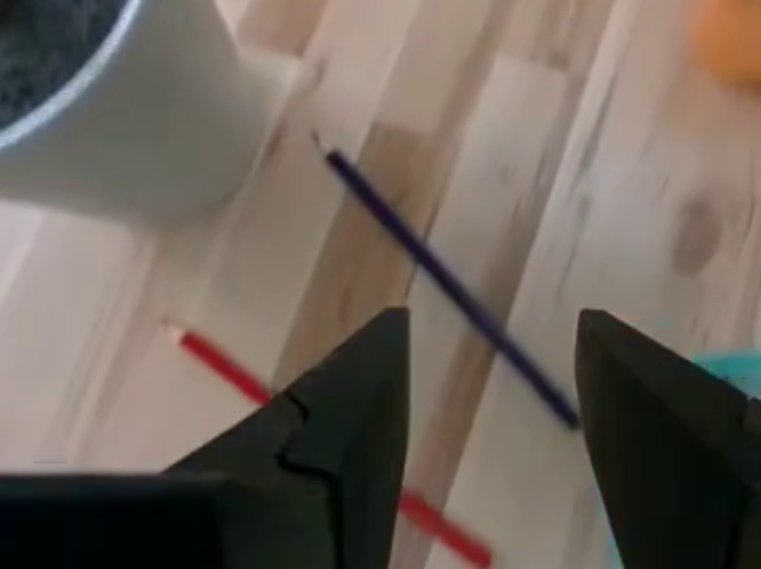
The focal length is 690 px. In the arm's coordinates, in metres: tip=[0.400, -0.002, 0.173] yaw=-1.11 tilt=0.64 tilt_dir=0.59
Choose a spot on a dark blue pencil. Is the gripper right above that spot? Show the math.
Dark blue pencil: at (488, 325)
Spot straight below the gripper: (513, 392)
Offset right in the image ≈ -0.010 m
Offset up in the image ≈ 0.027 m
Image right, in the arm's axes = (cos(yaw), sin(yaw)) = (cos(-1.11), sin(-1.11)) = (0.445, -0.896)
Image up, in the arm's axes = (-sin(yaw), cos(yaw)) = (0.896, 0.445)
Move = offset right × image right + offset up × image up = -0.010 × (0.445, -0.896) + 0.027 × (0.896, 0.445) = (0.020, 0.021) m
Target = tip + move = (0.400, -0.002) + (0.020, 0.021) = (0.420, 0.019) m
Distance to move = √(0.020² + 0.021²) = 0.029 m
Lined up (within 0.02 m)? 0.029 ≥ 0.02, so no
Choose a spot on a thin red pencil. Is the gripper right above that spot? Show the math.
Thin red pencil: at (418, 511)
Spot straight below the gripper: (513, 392)
Offset right in the image ≈ -0.039 m
Offset up in the image ≈ -0.048 m
Image right, in the arm's axes = (cos(yaw), sin(yaw)) = (cos(-1.11), sin(-1.11)) = (0.445, -0.896)
Image up, in the arm's axes = (-sin(yaw), cos(yaw)) = (0.896, 0.445)
Move = offset right × image right + offset up × image up = -0.039 × (0.445, -0.896) + (-0.048) × (0.896, 0.445) = (-0.060, 0.014) m
Target = tip + move = (0.400, -0.002) + (-0.060, 0.014) = (0.340, 0.012) m
Distance to move = √((-0.060)² + 0.014²) = 0.062 m
Lined up (within 0.02 m)? 0.062 ≥ 0.02, so no
